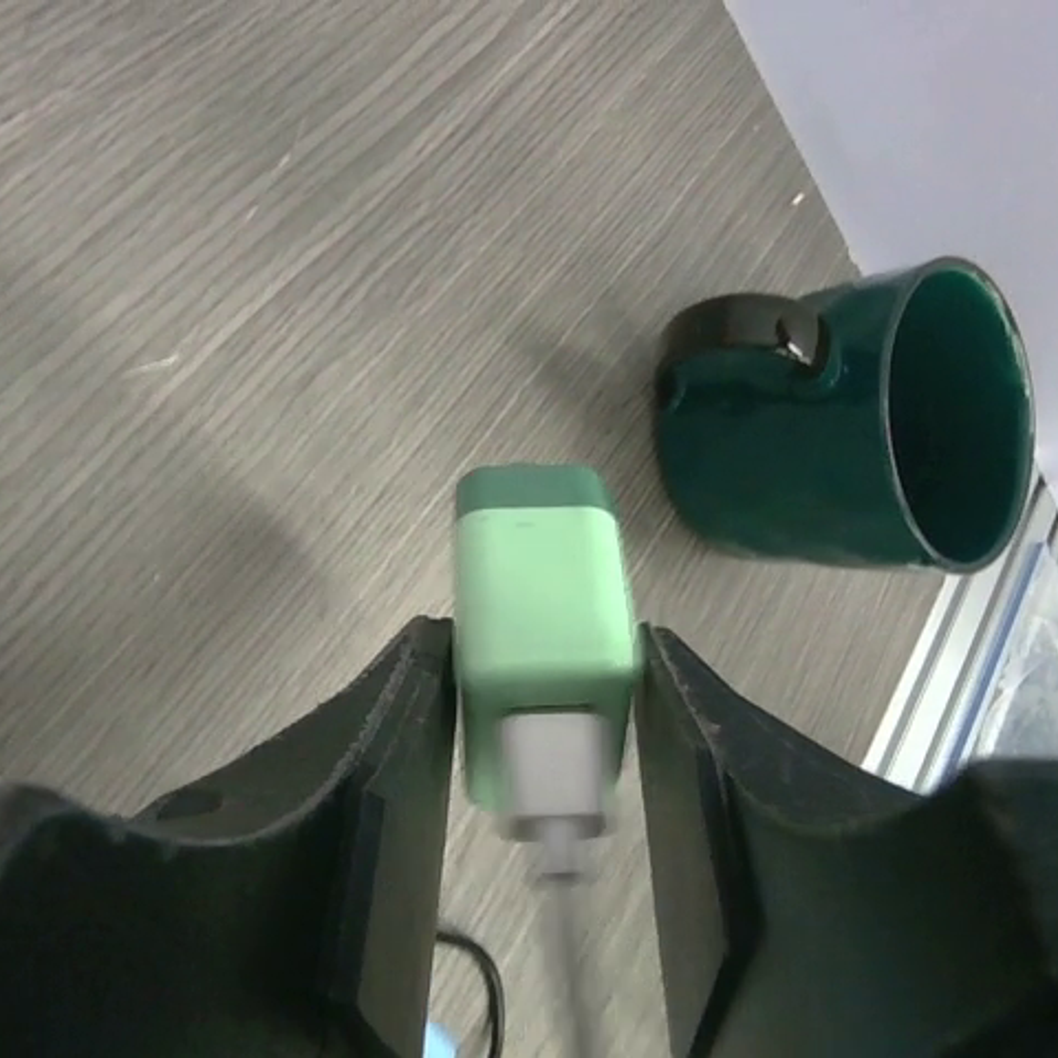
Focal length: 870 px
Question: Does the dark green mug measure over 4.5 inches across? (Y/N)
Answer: N

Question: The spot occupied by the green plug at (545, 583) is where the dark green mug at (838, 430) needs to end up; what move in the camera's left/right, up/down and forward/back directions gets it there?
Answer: left by 2.9 inches; down by 1.4 inches; back by 3.6 inches

